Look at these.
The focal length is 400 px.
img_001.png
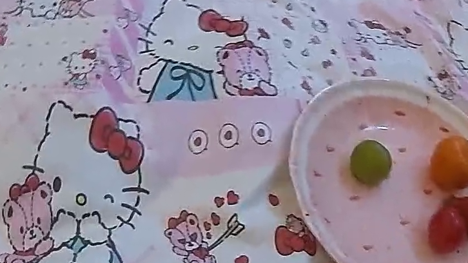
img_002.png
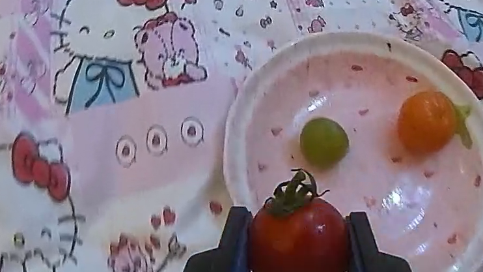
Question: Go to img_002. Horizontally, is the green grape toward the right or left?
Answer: right

